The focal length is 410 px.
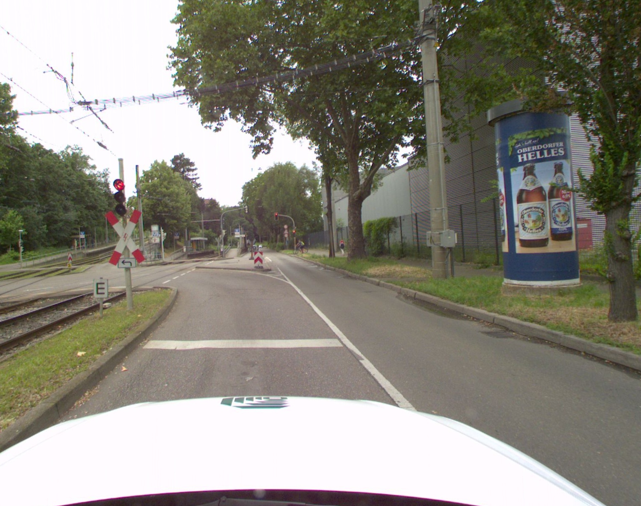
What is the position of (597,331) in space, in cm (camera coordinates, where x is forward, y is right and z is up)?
(641, 370, -106)

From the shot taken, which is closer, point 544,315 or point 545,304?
point 544,315

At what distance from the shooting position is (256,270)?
76.9ft

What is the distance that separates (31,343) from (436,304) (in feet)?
29.4

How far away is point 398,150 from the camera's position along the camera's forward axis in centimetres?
2137

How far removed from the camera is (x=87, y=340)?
18.5 feet

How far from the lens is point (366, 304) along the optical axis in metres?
10.6

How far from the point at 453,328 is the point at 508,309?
4.24ft

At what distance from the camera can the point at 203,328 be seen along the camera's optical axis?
283 inches

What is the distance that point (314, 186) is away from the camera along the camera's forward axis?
7506 cm

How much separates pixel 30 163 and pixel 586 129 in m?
73.0

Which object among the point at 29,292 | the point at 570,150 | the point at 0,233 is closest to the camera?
the point at 570,150

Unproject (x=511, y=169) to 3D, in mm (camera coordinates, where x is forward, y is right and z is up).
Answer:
(9663, 4006, 1799)

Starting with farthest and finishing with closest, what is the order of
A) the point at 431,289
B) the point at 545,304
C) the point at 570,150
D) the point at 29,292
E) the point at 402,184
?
the point at 402,184 > the point at 29,292 > the point at 431,289 > the point at 570,150 > the point at 545,304

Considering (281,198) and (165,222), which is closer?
(165,222)

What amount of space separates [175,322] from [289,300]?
3.92m

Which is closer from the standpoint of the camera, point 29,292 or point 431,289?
point 431,289

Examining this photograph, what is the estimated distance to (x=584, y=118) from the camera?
6.71 metres

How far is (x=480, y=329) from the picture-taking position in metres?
7.82

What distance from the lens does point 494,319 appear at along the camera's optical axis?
8.32 m

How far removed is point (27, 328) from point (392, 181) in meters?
33.0

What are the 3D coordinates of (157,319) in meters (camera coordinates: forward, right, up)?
(7.29, -3.09, -1.24)

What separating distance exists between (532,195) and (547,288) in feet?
6.33
